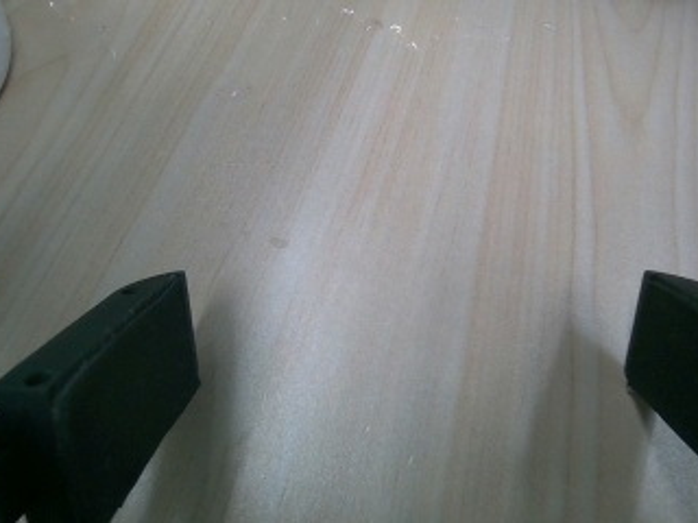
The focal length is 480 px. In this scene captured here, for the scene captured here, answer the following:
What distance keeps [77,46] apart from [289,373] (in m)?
0.124

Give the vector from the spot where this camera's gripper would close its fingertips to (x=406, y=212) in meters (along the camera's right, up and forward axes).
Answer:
(0.001, 0.020, 0.004)

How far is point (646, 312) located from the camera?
0.079 meters

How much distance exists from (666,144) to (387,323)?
0.093m

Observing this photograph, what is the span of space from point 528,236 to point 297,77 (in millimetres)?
80

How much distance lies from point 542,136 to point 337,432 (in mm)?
94

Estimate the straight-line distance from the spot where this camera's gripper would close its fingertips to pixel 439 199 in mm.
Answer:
26

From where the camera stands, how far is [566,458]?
89 mm

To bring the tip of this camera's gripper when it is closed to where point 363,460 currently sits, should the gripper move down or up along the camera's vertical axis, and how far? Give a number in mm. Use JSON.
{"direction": "down", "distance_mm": 31}

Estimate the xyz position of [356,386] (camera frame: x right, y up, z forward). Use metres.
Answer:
(0.002, -0.026, 0.097)

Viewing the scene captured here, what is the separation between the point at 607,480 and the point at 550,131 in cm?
8.7

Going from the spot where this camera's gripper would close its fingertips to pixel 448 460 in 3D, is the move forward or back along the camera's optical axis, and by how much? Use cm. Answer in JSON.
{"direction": "back", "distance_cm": 2.3}

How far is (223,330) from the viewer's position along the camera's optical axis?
103 mm

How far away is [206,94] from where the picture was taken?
137 millimetres

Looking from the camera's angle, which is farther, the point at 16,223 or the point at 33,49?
the point at 33,49

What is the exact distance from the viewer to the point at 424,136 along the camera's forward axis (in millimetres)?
128

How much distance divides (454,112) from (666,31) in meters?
0.080

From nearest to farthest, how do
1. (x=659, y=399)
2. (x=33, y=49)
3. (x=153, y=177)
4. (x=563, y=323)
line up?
(x=659, y=399) → (x=563, y=323) → (x=153, y=177) → (x=33, y=49)

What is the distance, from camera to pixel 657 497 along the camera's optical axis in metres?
0.086

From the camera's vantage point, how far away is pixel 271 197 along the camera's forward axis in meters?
0.120

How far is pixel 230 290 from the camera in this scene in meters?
0.108

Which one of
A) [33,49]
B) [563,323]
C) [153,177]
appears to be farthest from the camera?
[33,49]

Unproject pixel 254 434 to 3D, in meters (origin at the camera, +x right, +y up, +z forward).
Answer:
(-0.018, -0.034, 0.093)

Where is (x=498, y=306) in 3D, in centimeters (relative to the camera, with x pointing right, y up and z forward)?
(3.3, -1.0, 10.5)

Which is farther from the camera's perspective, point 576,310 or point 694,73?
point 694,73

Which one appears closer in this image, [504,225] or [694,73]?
[504,225]

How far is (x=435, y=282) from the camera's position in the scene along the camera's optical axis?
0.108m
